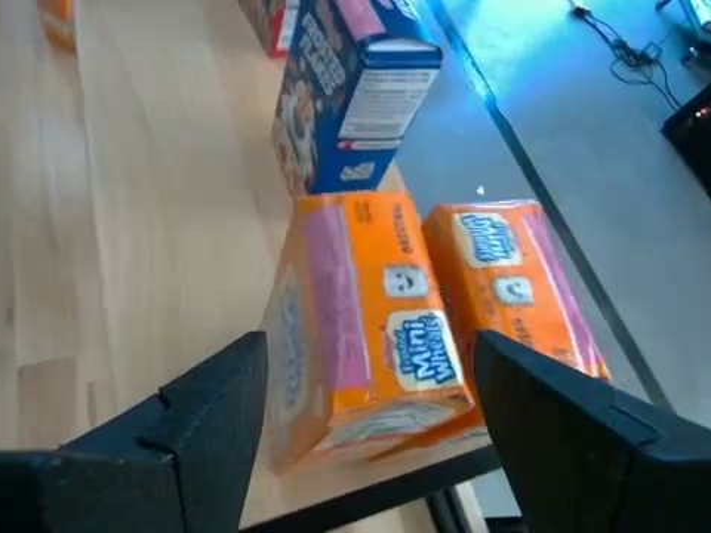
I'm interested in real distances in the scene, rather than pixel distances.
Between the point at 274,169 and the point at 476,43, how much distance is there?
7.618 feet

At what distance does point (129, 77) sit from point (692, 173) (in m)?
2.673

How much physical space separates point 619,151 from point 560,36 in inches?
30.72

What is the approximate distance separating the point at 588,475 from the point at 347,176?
0.697 feet

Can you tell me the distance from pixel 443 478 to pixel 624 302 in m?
1.790

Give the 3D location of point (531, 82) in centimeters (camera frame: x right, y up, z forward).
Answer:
(81.7, 86.2, 228.4)

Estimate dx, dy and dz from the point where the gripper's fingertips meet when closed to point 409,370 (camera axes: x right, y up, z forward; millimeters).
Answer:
(10, -9, 20)

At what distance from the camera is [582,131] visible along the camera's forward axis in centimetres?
221.7

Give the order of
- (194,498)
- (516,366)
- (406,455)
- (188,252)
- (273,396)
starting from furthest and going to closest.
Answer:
1. (188,252)
2. (406,455)
3. (273,396)
4. (516,366)
5. (194,498)

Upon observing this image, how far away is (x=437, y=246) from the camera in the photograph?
167 millimetres

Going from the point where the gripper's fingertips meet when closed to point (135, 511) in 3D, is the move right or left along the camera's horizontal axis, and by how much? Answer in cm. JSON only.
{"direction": "left", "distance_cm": 2.8}

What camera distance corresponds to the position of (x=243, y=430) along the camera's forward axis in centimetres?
8.6

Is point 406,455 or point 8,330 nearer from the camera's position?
point 406,455

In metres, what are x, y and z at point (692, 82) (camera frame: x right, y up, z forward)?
(1.854, 1.018, 2.731)

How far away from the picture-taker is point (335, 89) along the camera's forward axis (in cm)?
21.9

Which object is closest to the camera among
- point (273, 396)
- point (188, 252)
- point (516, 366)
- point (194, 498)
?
point (194, 498)

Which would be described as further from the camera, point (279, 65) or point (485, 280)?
point (279, 65)

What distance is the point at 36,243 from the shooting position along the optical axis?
0.380 metres

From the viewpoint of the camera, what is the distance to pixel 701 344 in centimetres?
179.4

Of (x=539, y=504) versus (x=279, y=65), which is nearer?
(x=539, y=504)

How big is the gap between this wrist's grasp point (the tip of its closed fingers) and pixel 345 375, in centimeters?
2.0

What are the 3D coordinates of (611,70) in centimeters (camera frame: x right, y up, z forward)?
(132.1, 101.8, 254.9)

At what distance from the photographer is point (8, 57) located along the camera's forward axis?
18.06 inches

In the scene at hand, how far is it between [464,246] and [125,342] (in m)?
0.167

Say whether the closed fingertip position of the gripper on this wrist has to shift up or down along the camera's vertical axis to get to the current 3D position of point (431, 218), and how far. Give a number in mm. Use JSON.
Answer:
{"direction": "up", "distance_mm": 36}

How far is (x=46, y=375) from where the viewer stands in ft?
1.106

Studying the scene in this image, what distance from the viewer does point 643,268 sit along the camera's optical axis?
1896 millimetres
